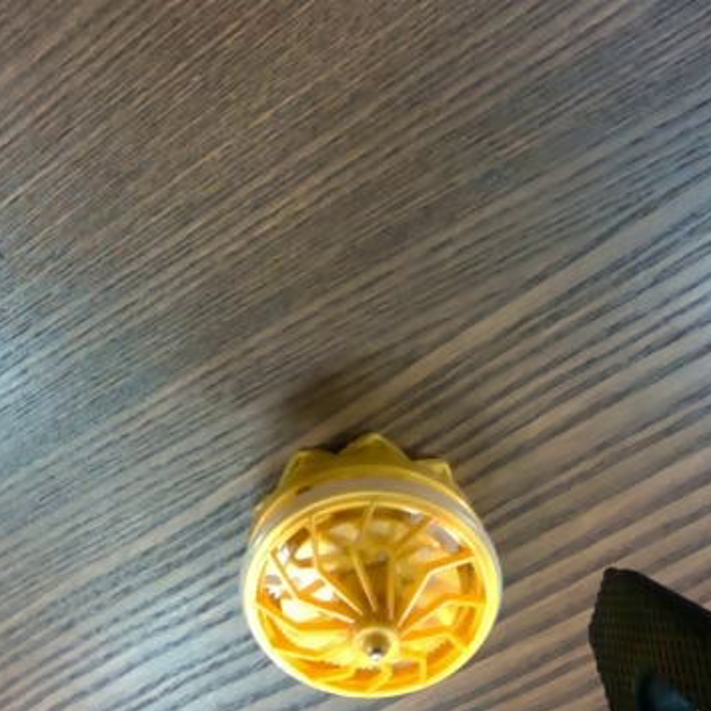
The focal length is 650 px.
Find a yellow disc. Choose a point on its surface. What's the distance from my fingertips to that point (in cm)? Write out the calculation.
Where the fingertips would meet: at (275, 596), depth ≈ 9.5 cm
Yellow disc: at (369, 567), depth ≈ 12.2 cm
Ahead = object depth - fingertip depth = 12.2 - 9.5 = 2.7 cm
Right of the fingertips ≈ 1.8 cm
Down from the fingertips ≈ 0.5 cm
Total distance = sqrt(ahead^2 + right^2 + down^2) = sqrt(2.7^2 + 1.8^2 + 0.5^2) = 3.3 cm
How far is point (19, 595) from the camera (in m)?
0.162
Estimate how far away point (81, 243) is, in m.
0.133
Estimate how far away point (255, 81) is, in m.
0.121
